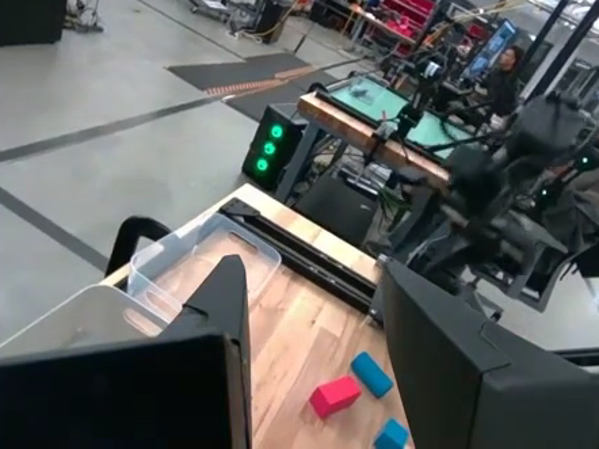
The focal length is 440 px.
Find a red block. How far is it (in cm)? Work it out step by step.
Pixel: (332, 396)
Opposite edges: (313, 406), (357, 384)
Span in the image = √((357 - 313)² + (406 - 384)²) = 49 px
Physical span ≈ 6.5 cm
Distance from the camera = focal length × physical span / span in the image = 440 × 6.5 / 49 = 58.4 cm
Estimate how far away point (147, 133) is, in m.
2.791
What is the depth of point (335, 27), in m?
5.342
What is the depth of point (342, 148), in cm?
270.7
